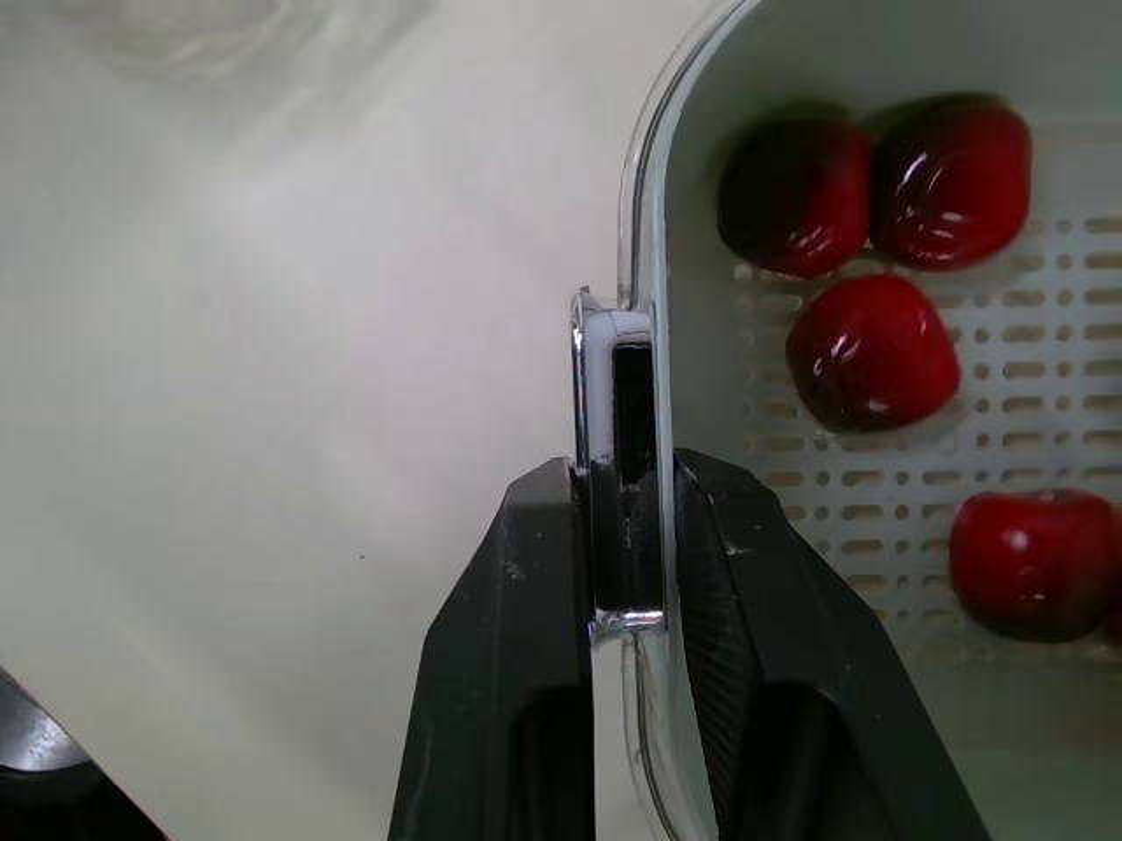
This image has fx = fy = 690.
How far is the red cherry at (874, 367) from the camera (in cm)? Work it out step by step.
True size ≈ 3.2 cm
Endpoints: (841, 284), (899, 427)
Apparent size = √((899 - 841)² + (427 - 284)²) = 154 px
Distance = focal length × true size / apparent size = 690 × 3.2 / 154 = 14.3 cm
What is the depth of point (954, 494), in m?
0.156
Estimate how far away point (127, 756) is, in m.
0.180
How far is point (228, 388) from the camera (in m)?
0.174
